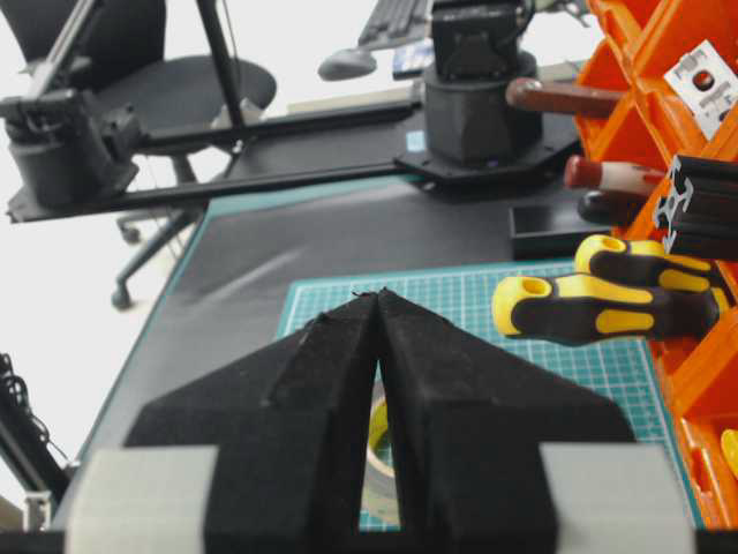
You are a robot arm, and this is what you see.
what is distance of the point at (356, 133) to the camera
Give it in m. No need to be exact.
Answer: ~0.86 m
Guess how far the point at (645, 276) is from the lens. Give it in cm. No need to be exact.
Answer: ~32 cm
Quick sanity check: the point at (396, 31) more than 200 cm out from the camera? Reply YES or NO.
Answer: NO
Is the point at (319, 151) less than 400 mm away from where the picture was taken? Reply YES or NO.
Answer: NO
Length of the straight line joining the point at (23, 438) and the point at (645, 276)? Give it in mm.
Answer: ~392 mm
